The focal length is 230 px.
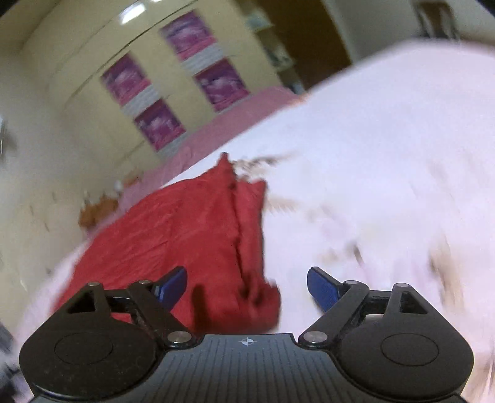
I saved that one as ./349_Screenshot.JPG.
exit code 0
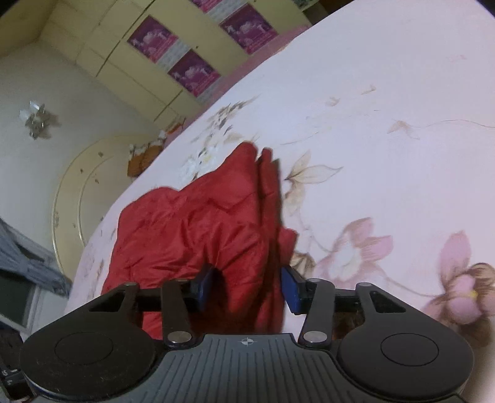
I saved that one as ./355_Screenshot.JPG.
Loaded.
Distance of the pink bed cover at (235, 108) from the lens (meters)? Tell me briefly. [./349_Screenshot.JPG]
It's about 1.57 m away.
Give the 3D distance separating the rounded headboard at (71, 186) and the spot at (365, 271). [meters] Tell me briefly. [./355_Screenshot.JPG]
Estimated: 1.76 m.
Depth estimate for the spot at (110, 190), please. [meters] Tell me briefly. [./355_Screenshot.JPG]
It's roughly 1.54 m from the lens.
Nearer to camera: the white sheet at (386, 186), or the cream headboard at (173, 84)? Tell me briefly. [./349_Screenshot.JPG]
The white sheet is nearer the lens.
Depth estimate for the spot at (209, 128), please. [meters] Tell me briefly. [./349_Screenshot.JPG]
About 1.55 m.
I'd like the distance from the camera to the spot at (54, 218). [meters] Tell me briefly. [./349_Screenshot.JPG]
Roughly 1.17 m.
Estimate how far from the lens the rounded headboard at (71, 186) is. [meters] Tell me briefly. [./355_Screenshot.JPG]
The depth is 1.27 m.
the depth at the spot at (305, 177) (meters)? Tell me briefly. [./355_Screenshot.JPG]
I'd say 0.21 m.
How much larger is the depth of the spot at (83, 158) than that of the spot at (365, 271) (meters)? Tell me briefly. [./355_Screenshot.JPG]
The spot at (83, 158) sits 1.28 m further back.
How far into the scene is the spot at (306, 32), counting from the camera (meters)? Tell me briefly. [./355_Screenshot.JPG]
The spot at (306, 32) sits about 0.39 m away.
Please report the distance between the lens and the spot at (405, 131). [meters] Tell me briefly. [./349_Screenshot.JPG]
It's about 0.21 m away.
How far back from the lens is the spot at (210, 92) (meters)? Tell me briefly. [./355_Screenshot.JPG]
Looks like 2.09 m.
